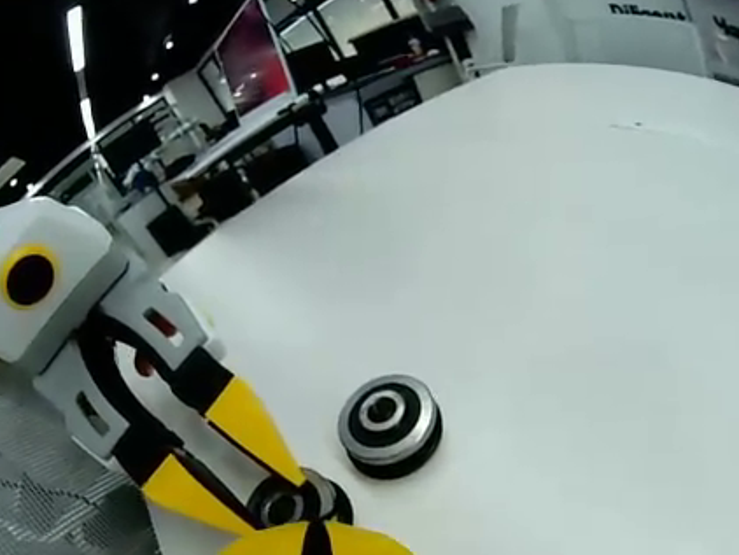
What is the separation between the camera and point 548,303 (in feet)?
0.590

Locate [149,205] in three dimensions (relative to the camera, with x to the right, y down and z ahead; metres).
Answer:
(-1.951, -0.727, 2.905)

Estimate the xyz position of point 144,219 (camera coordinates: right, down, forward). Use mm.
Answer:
(-2005, -600, 2902)

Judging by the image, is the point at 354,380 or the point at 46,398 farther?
the point at 354,380

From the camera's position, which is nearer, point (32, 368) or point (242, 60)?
point (32, 368)

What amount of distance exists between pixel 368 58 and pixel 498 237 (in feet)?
8.666

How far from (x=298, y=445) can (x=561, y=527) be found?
0.414ft

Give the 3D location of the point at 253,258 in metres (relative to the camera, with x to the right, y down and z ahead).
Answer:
(-0.121, -0.022, 0.375)

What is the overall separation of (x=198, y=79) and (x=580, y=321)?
5286mm

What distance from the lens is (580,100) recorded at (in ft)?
1.444

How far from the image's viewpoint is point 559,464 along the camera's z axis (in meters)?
0.113

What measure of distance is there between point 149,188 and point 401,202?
3.441 meters

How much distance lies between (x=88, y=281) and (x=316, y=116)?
0.681 metres

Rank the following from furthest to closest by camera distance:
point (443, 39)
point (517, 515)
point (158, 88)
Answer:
point (158, 88) → point (443, 39) → point (517, 515)

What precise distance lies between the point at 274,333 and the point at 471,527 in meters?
0.184

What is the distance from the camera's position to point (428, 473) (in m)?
0.131

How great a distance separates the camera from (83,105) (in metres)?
2.949

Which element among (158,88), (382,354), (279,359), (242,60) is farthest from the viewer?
(158,88)

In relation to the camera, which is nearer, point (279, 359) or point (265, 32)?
point (279, 359)

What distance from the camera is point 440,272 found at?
0.769 ft

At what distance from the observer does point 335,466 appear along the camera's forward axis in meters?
0.148

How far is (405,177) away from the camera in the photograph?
0.392 m

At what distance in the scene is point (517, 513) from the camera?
0.344 feet
